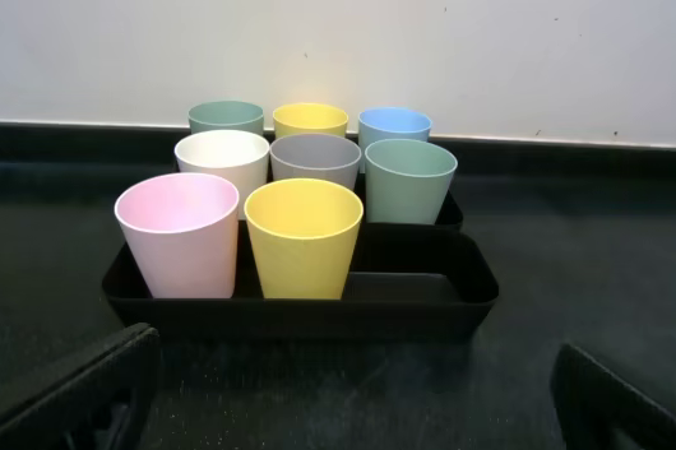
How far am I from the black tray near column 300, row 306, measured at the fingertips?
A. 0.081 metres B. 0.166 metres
B. 0.166 metres
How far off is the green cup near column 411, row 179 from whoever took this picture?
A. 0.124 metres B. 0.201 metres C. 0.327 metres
C. 0.327 metres
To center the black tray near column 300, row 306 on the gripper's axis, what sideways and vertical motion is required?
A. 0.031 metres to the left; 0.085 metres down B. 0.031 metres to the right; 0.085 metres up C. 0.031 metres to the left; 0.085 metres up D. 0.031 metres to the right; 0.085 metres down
A. 0.031 metres to the left; 0.085 metres down
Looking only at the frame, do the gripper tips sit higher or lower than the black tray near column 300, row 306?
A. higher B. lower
B. lower
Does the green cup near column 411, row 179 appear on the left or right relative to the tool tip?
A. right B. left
A. right
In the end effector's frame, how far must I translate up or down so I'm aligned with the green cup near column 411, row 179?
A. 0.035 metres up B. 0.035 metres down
B. 0.035 metres down
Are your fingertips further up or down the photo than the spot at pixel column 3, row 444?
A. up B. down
A. up
